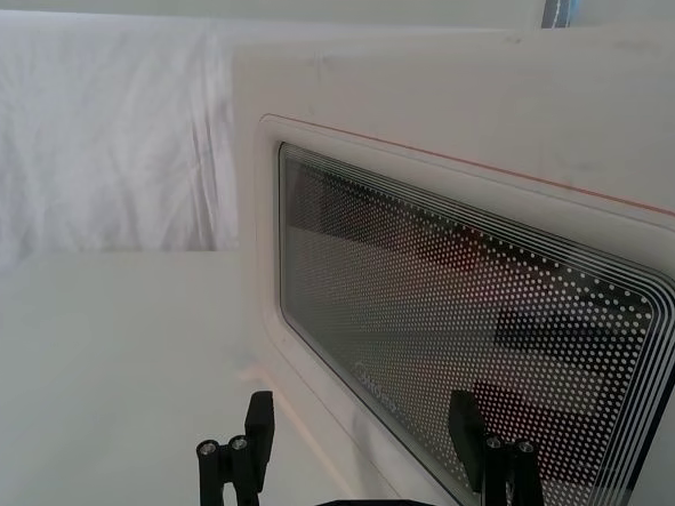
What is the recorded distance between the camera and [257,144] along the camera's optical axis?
0.953 feet

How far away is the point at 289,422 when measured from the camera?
329mm

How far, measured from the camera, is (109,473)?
287mm

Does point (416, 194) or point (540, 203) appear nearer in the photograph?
point (540, 203)

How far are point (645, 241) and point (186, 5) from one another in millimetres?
856

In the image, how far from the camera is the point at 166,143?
0.629 meters

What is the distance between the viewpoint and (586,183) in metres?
0.125

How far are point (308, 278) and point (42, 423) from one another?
0.738ft

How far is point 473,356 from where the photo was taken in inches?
7.24

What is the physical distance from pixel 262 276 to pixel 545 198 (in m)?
0.231

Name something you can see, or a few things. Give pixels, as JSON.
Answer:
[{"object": "window", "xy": [471, 319]}]

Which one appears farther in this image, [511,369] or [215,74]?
[215,74]

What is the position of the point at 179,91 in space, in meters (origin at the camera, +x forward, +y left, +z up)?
(0.608, 0.213, 0.218)

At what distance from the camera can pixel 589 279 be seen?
147mm

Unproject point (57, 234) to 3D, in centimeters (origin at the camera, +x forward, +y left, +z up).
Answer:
(65.1, 40.7, 2.7)

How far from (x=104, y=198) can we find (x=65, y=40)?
0.679 feet

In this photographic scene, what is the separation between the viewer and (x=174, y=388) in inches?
14.15

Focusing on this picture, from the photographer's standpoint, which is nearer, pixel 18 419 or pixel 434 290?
pixel 434 290
